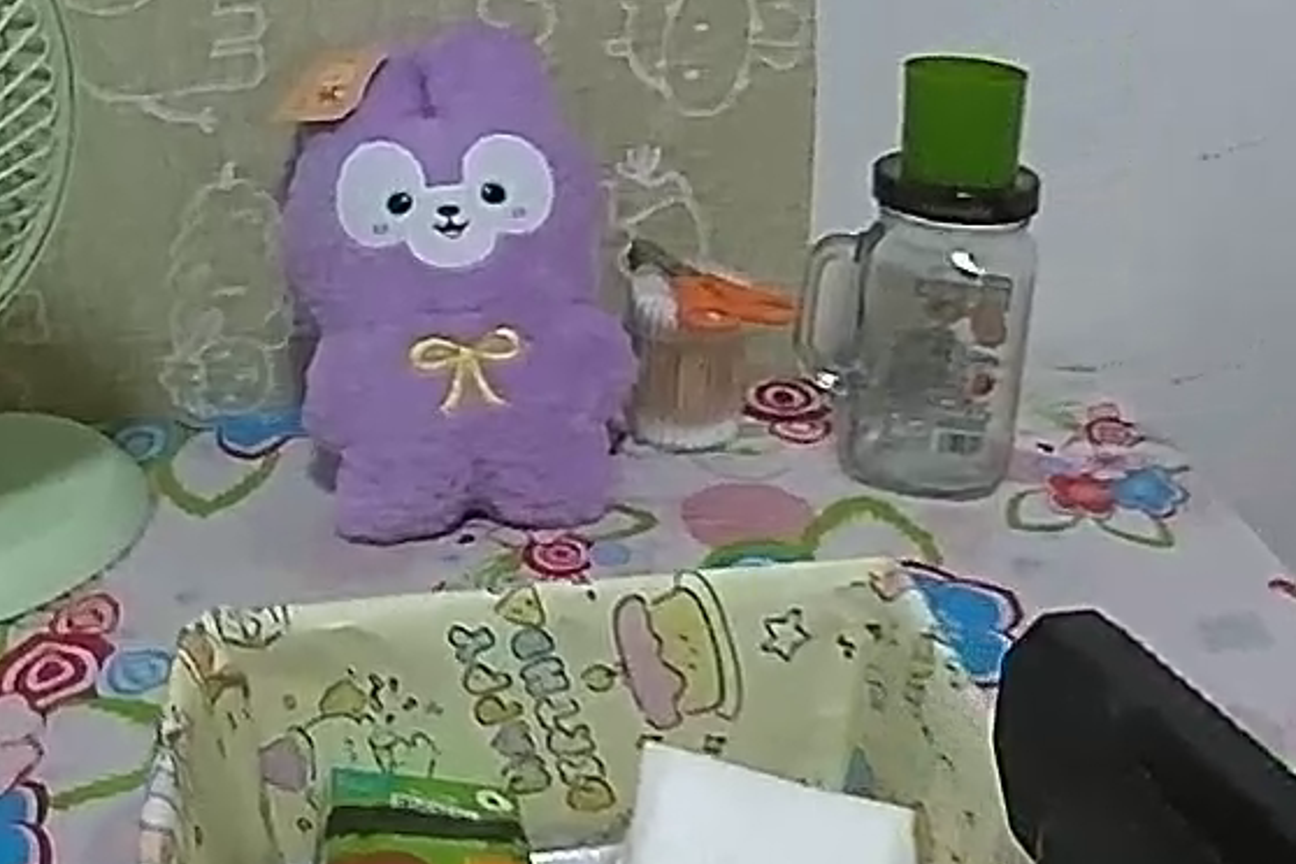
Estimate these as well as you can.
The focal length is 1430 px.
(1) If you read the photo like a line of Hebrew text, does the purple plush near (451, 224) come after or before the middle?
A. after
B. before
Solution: A.
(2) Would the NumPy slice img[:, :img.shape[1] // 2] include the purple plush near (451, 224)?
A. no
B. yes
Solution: B.
